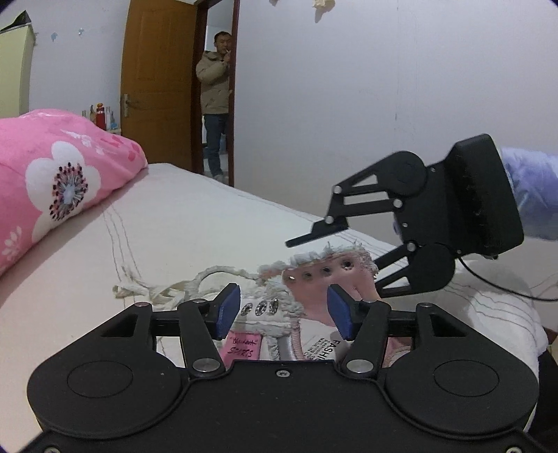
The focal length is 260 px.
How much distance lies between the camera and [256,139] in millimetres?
1821

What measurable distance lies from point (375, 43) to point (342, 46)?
0.204 m

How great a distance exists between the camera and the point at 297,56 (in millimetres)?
1359

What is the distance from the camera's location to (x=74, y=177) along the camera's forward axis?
418 millimetres

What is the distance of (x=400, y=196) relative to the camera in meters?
0.166

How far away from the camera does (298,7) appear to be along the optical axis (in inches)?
48.23

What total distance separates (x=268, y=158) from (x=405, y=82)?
1.061 m

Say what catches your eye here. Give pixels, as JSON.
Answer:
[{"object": "pale cream bed", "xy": [174, 223]}]

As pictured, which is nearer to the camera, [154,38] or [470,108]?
[470,108]

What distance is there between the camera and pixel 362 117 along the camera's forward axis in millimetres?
1203

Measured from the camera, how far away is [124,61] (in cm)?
151.6

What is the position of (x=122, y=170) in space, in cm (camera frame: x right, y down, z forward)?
(-50.9, -17.1, 68.3)

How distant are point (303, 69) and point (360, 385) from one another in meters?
1.631

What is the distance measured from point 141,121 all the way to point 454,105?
7.464 ft

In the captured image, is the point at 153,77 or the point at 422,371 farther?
the point at 153,77

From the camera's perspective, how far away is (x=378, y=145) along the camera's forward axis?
118.7 centimetres

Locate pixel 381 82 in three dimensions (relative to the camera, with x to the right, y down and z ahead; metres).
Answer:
(0.454, -0.689, 1.065)

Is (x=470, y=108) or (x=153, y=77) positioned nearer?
(x=470, y=108)
